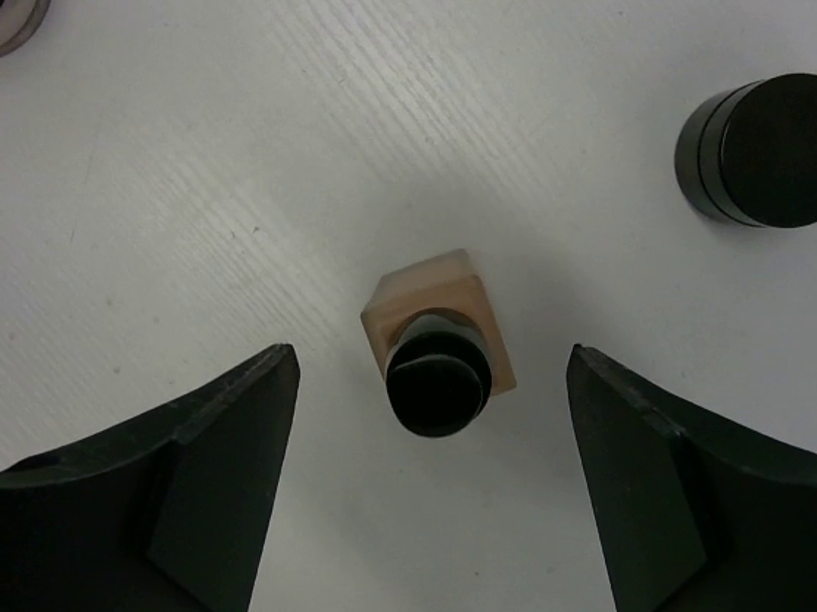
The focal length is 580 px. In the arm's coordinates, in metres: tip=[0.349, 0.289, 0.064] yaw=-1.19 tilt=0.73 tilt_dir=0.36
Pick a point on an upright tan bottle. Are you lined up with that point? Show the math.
Upright tan bottle: pixel (437, 314)
Spot straight below the gripper: (429, 356)
Gap right in the picture: about 0.001 m
Gap up in the picture: about 0.014 m
Picture right, in the arm's axes = (cos(yaw), sin(yaw)) = (cos(-1.19), sin(-1.19)) = (0.372, -0.928)
Picture up, in the arm's axes = (-sin(yaw), cos(yaw)) = (0.928, 0.372)
Move = gap right * picture right + gap up * picture up = 0.001 * (0.372, -0.928) + 0.014 * (0.928, 0.372) = (0.013, 0.004) m
Goal = tip + move = (0.349, 0.289) + (0.013, 0.004) = (0.362, 0.293) m
Length of the move = sqrt(0.013^2 + 0.004^2) = 0.014 m
Lined up (within 0.02 m)? 0.014 < 0.02, so yes
